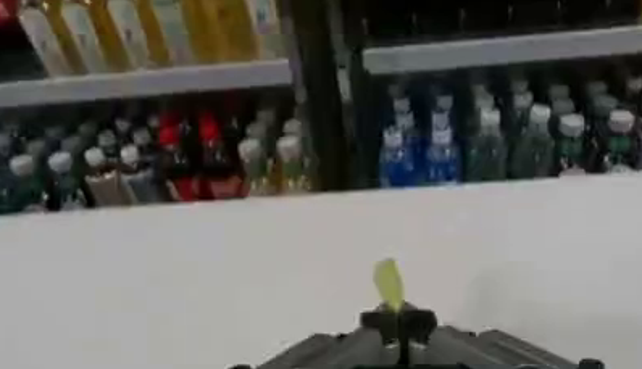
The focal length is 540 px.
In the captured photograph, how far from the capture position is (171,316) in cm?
29.9

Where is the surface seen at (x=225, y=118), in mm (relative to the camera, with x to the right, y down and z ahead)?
(-176, -123, 1038)

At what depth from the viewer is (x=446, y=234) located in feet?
1.05

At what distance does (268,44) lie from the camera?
2.826 ft

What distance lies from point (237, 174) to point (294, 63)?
276 millimetres

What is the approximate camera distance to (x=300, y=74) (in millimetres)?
767

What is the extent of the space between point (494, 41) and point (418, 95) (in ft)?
0.86

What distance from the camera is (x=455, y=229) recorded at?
32.2cm

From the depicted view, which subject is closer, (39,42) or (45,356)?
(45,356)

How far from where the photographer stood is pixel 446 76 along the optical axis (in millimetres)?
1036

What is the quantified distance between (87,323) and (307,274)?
4.80 inches

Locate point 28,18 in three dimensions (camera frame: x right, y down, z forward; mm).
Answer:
(-452, -258, 900)

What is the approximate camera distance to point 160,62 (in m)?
0.91

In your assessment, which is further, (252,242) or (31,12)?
(31,12)

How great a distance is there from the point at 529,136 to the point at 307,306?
0.69m

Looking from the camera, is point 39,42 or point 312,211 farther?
point 39,42

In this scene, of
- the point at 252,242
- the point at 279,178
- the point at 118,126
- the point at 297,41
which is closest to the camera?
the point at 252,242

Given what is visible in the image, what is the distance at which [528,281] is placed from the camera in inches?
10.79

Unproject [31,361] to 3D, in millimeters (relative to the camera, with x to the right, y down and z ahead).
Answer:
(-148, 91, 288)

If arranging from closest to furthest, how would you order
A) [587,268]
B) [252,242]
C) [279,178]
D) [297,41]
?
[587,268], [252,242], [297,41], [279,178]

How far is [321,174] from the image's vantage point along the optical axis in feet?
2.73

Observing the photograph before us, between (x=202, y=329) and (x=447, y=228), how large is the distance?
15.3cm

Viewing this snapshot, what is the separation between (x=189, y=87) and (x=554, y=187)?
687 millimetres
